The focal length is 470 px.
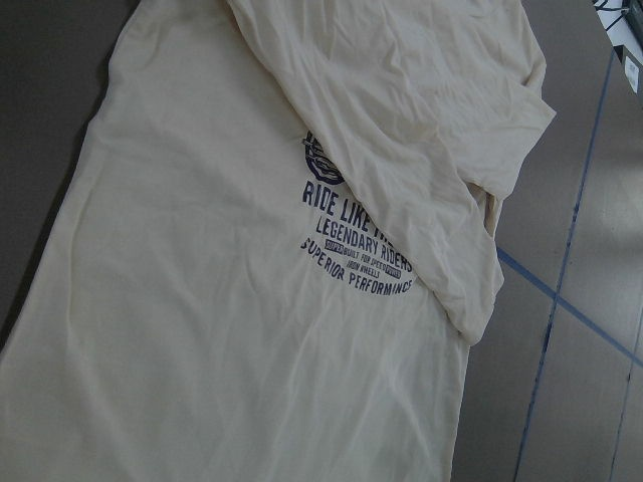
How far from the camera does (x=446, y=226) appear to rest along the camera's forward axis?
17.07 inches

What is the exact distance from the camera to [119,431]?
25.2 centimetres

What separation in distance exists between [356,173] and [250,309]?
126mm

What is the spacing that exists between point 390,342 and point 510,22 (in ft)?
1.187

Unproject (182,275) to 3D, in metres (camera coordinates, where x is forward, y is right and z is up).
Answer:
(0.271, -0.081, -0.018)

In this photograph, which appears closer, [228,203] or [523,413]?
[228,203]

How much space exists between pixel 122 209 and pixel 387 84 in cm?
22.7

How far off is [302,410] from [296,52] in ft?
0.814

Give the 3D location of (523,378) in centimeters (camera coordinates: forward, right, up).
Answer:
(57.8, 25.0, -16.6)

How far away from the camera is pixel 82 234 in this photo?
0.769ft

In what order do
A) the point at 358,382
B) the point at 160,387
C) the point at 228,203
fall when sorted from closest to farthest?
1. the point at 160,387
2. the point at 228,203
3. the point at 358,382

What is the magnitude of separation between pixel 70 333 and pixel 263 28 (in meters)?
0.203

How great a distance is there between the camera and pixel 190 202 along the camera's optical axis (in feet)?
0.888

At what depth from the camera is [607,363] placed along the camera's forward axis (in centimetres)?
78.3

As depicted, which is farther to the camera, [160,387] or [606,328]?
[606,328]

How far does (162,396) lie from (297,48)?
23.6 cm

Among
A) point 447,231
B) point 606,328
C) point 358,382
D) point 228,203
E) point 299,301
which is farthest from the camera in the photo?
point 606,328

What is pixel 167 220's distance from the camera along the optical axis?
26.3 centimetres

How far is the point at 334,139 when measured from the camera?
0.329m

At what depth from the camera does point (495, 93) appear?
0.480m

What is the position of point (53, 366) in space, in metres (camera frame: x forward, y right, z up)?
(0.229, -0.132, -0.060)

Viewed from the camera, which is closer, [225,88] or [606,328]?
[225,88]

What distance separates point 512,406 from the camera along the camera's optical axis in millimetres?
562
